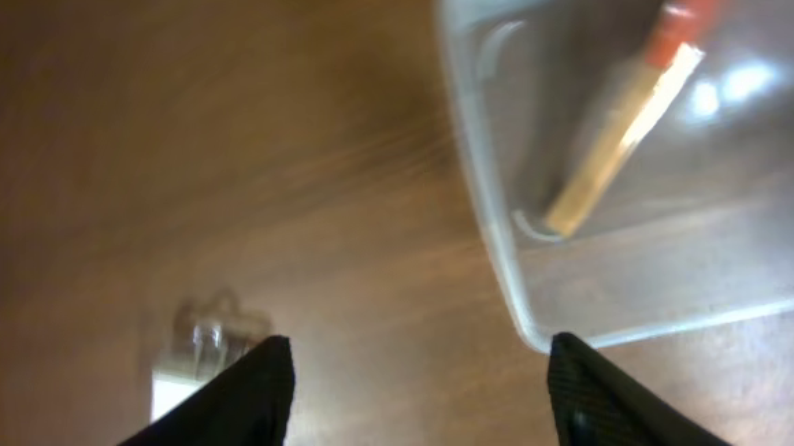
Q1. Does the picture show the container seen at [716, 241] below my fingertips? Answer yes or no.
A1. No.

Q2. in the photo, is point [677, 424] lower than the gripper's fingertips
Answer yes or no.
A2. Yes.

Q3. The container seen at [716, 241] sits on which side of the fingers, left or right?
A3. Right.

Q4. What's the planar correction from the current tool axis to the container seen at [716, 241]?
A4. 20.1 cm right; 8.6 cm down.

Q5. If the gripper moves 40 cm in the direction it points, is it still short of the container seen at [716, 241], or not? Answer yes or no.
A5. No.

